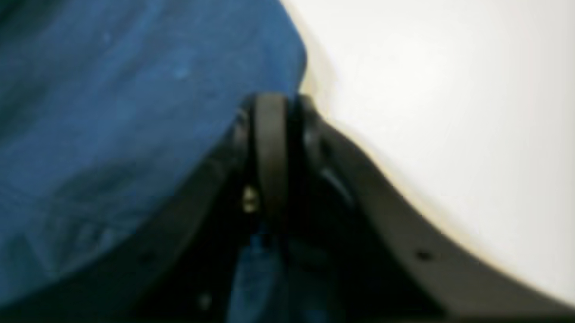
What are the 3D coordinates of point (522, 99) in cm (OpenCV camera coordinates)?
(8.2, -2.2, 11.2)

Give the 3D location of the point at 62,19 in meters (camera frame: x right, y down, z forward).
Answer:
(-0.094, -0.059, 0.132)

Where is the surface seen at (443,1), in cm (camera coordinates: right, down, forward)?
(5.8, -6.0, 11.8)

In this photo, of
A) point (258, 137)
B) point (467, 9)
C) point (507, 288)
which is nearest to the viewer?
point (507, 288)

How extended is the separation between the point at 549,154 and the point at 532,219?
2.3 cm

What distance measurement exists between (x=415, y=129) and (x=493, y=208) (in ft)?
0.119

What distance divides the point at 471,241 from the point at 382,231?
0.208ft

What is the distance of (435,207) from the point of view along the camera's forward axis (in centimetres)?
11.0

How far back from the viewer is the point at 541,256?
0.350 feet

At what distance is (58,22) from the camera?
0.132 metres

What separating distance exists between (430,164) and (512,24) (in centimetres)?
6.1

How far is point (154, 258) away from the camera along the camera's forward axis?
0.058 metres

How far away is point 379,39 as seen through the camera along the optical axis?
117 mm

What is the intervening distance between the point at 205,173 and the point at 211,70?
54 mm

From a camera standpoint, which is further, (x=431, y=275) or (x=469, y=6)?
(x=469, y=6)

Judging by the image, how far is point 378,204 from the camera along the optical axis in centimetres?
7.0

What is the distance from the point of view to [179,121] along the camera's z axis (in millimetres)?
120

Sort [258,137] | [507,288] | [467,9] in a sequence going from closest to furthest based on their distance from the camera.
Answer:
[507,288]
[258,137]
[467,9]

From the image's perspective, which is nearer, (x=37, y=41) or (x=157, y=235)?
(x=157, y=235)

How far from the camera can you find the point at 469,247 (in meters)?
0.108

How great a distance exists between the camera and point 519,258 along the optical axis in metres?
0.107

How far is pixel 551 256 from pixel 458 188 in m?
0.036

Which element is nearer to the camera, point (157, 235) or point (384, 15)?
point (157, 235)
